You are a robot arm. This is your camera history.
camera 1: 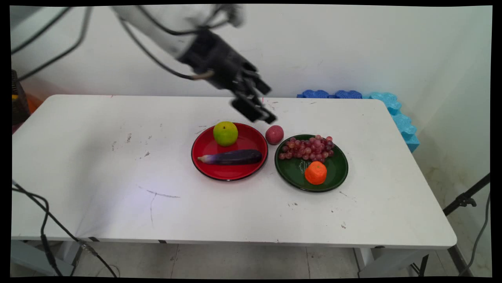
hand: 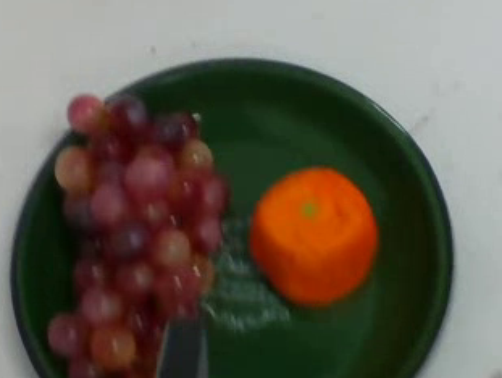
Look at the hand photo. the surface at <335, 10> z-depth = 23.2 inches.
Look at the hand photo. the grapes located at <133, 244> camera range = 18.2 inches.
